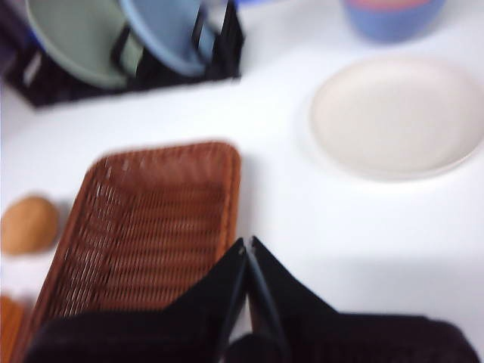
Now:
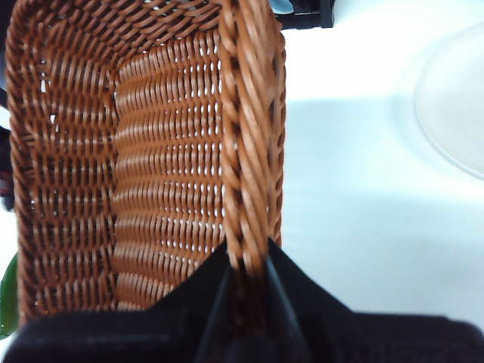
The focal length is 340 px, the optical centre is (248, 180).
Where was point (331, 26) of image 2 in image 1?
[240, 76]
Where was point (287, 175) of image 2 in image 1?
hidden
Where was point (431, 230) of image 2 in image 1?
[338, 229]
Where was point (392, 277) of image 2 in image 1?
[311, 275]
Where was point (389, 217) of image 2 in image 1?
[303, 224]
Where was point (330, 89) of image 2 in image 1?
[244, 128]
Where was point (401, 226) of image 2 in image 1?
[314, 230]
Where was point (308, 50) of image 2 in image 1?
[223, 99]
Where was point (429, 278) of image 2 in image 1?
[342, 270]
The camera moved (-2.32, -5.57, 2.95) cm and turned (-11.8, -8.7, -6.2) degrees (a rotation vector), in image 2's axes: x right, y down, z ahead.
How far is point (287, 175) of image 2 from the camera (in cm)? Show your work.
Same point in image 1: hidden, so can't triangulate
Depth ≈ 40.4 cm
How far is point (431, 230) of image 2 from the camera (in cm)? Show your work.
Same point in image 1: (338, 229)
Lens distortion: small
Corrected for the turn = (338, 229) rotated by (11.8, 8.7, 6.2) degrees = (392, 172)
Parallax in y = 172 - 230 = -58 px
Pixels from centre = 172 - 180 = -8 px
Depth = (focal length · move down - pixels from centre · move ahead) / parallax = (340 · (-5.57) - (-8) · 2.95) / (-58) = (-1893.8 - (-23.6)) / (-58) = -1870.2 / (-58) = 32.2 cm
